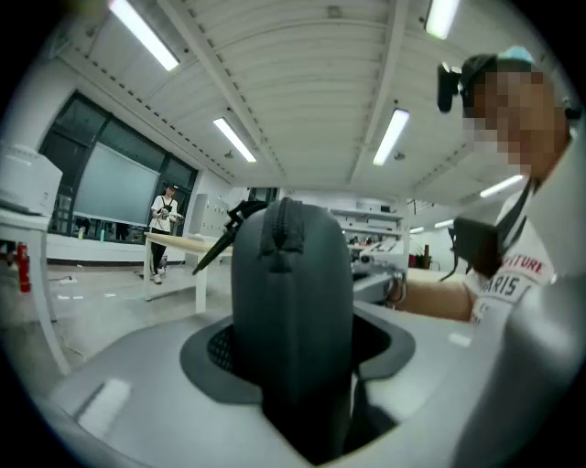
[INFO] farther target (the point at x=352, y=235, the point at x=294, y=195): The point at x=294, y=195
[INFO] line length the point at x=352, y=235 to the point at x=294, y=195: 2.08m
[INFO] the point at x=356, y=239 depth: 3.34m
